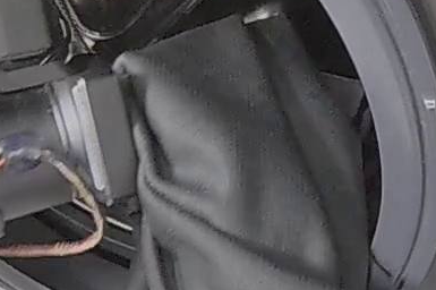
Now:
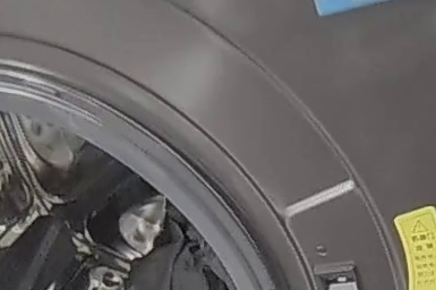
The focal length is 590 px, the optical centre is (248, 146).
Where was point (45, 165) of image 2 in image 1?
out of view
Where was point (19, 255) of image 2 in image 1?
hidden
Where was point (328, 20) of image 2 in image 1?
out of view
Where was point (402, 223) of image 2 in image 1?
out of view
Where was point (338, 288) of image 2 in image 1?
out of view
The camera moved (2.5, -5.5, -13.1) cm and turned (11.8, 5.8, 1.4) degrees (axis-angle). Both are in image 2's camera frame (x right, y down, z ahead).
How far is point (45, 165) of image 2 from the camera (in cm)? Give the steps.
Same point in image 1: out of view, so can't triangulate
Estimated depth ~ 69.8 cm
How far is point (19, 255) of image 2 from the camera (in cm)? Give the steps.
Same point in image 1: hidden, so can't triangulate
Estimated depth ~ 61.2 cm
